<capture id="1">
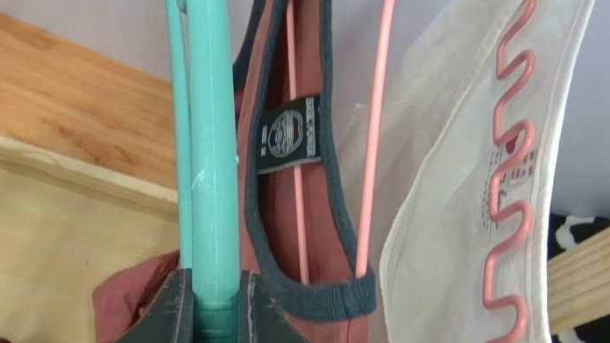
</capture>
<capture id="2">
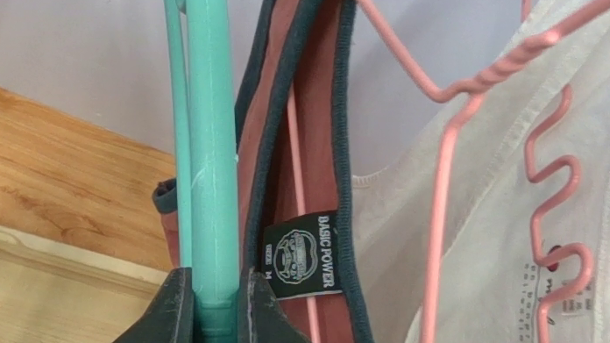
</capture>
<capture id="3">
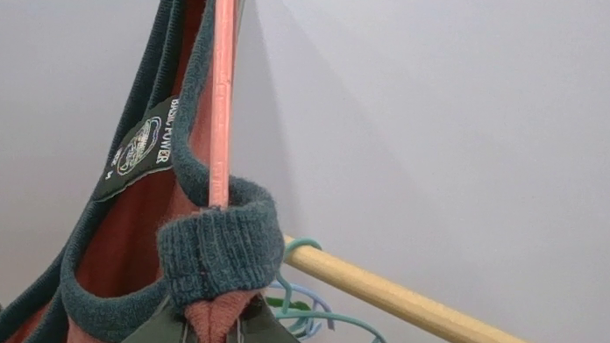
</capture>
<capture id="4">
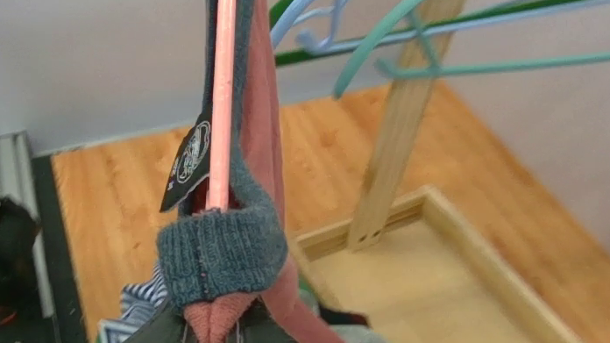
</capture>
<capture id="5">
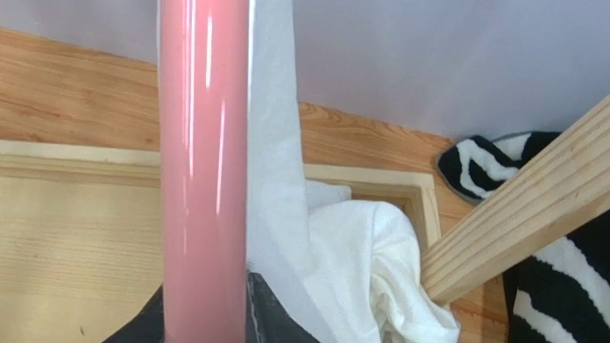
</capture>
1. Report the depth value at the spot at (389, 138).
Approx. 0.661 meters.
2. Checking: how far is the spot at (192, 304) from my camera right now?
Approx. 0.089 meters.
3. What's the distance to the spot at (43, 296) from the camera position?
Approx. 0.484 meters.
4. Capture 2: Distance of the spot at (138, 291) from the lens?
Approx. 0.574 meters.
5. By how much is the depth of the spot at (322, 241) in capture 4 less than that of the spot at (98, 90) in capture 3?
0.185 meters.
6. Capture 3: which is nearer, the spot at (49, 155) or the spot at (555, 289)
The spot at (555, 289).
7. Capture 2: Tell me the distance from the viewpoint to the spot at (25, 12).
Approx. 0.571 meters.
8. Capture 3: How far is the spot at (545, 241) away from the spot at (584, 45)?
Approx. 0.239 meters.
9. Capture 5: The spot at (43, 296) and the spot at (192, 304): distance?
Approx. 0.464 meters.
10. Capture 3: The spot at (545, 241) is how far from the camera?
Approx. 0.755 meters.
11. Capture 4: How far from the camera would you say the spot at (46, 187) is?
Approx. 0.803 meters.
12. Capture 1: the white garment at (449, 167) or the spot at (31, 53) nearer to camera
The white garment at (449, 167).
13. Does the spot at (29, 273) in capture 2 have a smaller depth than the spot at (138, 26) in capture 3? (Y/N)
Y.
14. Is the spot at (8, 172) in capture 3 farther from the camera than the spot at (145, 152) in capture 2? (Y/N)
Y.
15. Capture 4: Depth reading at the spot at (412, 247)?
Approx. 0.801 meters.
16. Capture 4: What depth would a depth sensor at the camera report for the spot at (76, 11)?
Approx. 0.785 meters.
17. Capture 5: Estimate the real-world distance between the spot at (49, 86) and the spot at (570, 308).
Approx. 0.542 meters.
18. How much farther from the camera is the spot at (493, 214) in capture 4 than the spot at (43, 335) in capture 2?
0.349 meters.
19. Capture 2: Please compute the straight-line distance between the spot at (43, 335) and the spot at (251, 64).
Approx. 0.363 meters.
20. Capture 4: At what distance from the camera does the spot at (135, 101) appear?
Approx. 0.921 meters.
